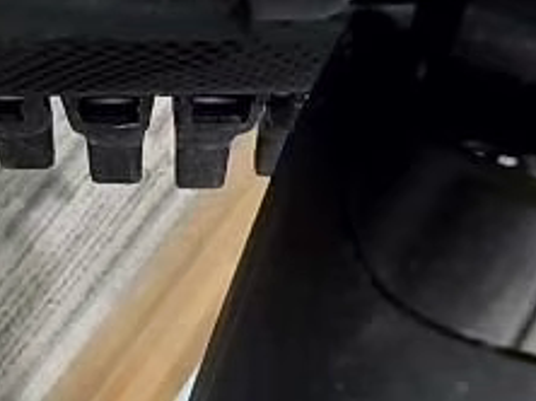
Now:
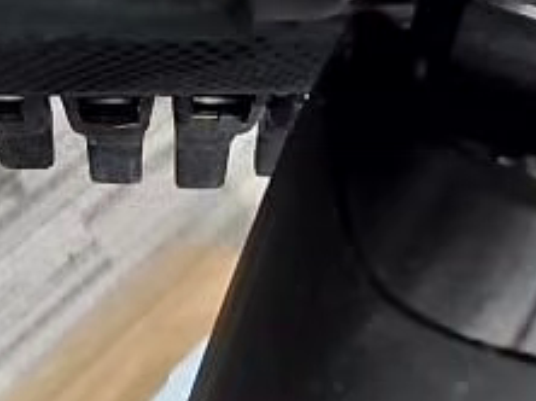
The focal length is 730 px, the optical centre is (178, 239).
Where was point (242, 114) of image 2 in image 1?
on the gripper
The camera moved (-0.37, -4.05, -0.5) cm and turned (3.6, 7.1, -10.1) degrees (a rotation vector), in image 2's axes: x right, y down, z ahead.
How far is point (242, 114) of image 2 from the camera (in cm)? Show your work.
Match in image 1: it moves with the camera, so can't triangulate
Depth ≈ 14.2 cm
